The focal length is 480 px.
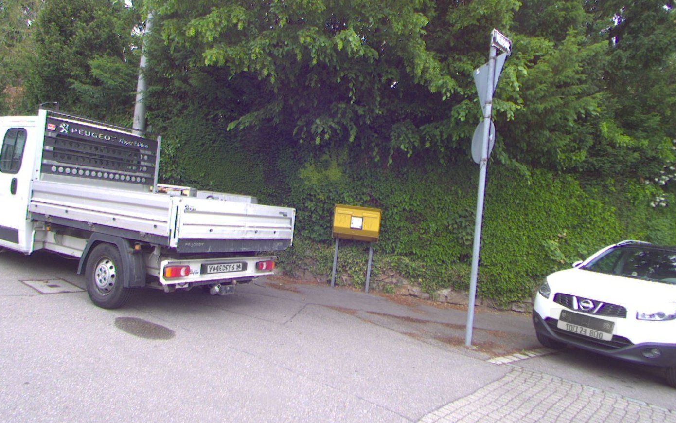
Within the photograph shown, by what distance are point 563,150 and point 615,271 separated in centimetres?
230

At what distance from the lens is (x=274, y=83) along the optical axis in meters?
6.92

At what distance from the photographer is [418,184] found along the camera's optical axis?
8994 mm

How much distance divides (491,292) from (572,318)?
3.23m

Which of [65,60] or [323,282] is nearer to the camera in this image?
[323,282]

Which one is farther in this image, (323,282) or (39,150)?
(323,282)

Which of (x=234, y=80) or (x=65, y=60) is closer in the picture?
(x=234, y=80)

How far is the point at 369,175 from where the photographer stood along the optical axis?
893 cm

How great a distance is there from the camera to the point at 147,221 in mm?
4965

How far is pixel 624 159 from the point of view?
368 inches

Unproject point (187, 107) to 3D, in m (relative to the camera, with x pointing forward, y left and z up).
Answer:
(9.89, 3.18, 2.09)

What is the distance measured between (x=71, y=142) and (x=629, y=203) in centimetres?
1008

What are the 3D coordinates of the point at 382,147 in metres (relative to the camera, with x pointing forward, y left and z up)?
(8.83, -0.79, 1.13)

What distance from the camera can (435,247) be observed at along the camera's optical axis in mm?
9033

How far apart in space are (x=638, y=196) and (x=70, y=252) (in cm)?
1013

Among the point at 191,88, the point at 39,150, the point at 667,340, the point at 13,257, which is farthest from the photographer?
the point at 191,88

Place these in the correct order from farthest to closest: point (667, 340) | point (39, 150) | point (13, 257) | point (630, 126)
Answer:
point (630, 126) → point (13, 257) → point (39, 150) → point (667, 340)

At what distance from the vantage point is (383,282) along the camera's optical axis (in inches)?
362

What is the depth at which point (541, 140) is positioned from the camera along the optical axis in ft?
28.0

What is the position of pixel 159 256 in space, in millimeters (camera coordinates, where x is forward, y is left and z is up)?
(5049, 1920, -467)

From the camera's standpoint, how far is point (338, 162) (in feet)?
29.5

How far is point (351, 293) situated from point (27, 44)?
10797 millimetres

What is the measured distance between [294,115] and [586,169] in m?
5.58
